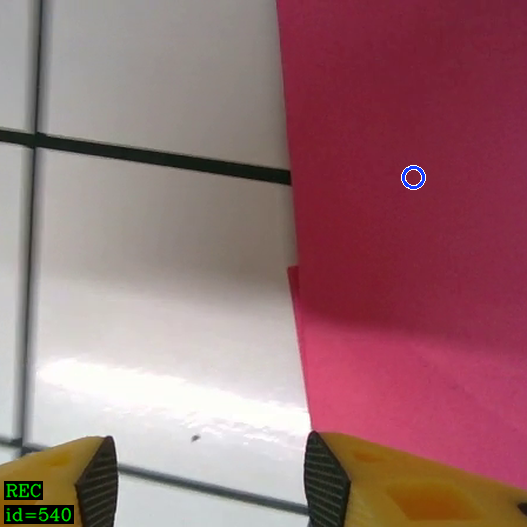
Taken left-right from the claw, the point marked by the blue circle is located 2.0 in right.
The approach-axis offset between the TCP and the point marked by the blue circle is 2.0 in.
